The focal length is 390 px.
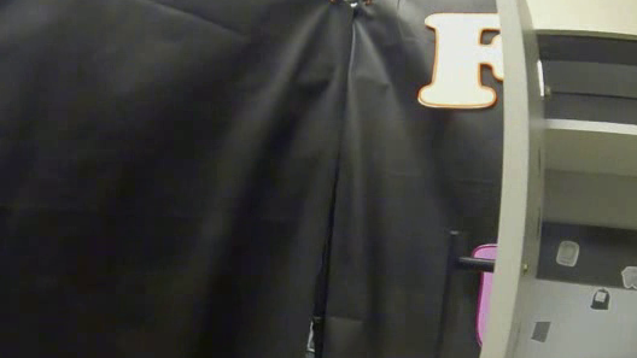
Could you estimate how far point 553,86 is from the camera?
60.2 cm

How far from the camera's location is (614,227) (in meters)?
0.53

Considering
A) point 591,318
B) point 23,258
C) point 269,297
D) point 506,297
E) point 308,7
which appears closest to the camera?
point 506,297

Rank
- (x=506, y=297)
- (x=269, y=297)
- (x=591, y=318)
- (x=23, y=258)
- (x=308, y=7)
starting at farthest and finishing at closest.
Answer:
(x=308, y=7) → (x=269, y=297) → (x=591, y=318) → (x=23, y=258) → (x=506, y=297)

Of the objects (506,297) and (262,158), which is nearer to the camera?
(506,297)

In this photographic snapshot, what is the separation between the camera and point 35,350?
346 mm

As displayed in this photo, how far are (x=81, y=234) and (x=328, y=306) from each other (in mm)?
576

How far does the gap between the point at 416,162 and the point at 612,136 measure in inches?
17.75

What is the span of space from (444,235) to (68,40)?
2.510 feet

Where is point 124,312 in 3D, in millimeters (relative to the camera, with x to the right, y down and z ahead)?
(-279, 199, 465)

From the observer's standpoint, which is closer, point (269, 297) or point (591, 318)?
point (591, 318)

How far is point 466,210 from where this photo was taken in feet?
2.41

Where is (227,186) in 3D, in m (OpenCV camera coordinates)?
(-0.150, 0.010, 0.628)

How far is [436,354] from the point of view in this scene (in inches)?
27.59

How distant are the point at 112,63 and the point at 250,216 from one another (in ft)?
1.25

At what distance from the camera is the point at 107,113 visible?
1.515 ft

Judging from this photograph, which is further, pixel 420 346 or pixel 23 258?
pixel 420 346

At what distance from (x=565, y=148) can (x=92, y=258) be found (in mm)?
677

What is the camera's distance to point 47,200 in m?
0.39

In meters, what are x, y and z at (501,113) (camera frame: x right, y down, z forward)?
(0.365, -0.166, 0.721)

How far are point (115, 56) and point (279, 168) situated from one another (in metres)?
0.40

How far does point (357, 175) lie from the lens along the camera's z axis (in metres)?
0.85

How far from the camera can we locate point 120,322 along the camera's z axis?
45.7 centimetres
